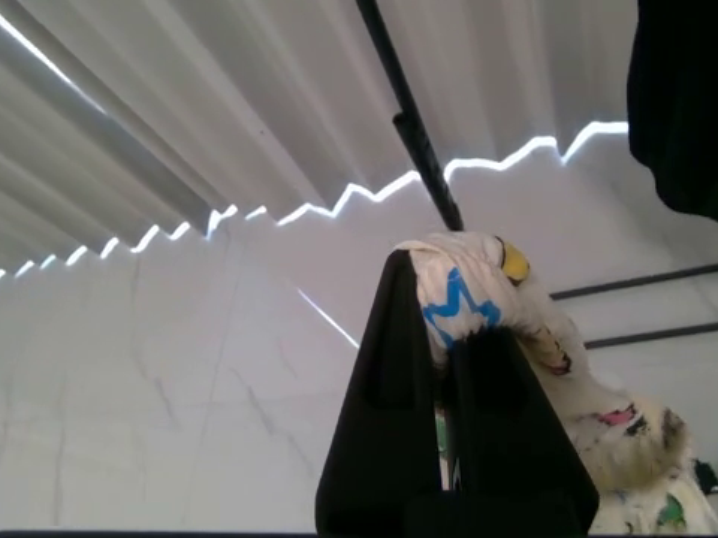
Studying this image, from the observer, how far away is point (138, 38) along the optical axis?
46.96 inches

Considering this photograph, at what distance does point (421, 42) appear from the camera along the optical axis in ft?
3.926

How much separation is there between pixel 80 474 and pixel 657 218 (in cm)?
177.5

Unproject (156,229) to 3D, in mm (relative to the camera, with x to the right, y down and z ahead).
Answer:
(-748, -148, 1859)

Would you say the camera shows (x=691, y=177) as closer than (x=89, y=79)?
Yes

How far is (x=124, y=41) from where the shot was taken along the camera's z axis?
120.2 centimetres

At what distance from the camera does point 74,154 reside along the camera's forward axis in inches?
60.43

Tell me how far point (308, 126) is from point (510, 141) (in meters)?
0.591

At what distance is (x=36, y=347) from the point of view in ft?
6.022

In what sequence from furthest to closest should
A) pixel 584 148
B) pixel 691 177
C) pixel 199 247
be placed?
1. pixel 199 247
2. pixel 584 148
3. pixel 691 177

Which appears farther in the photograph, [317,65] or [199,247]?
[199,247]

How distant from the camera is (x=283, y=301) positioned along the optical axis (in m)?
1.496

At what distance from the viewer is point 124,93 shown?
1.339 meters

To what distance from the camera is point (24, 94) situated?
134.4cm

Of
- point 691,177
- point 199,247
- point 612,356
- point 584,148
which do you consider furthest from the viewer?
point 199,247

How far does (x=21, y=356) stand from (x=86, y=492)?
0.663 meters

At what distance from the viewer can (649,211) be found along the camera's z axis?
1194mm

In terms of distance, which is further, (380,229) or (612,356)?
(380,229)

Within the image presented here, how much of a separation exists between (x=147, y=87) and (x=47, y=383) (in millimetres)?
1095

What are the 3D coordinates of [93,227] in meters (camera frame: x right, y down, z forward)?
(-0.987, -0.154, 1.877)

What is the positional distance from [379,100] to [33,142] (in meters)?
1.040

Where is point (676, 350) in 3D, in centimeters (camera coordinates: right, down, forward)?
(69.5, 17.8, 103.3)

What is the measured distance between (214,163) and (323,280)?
502 millimetres
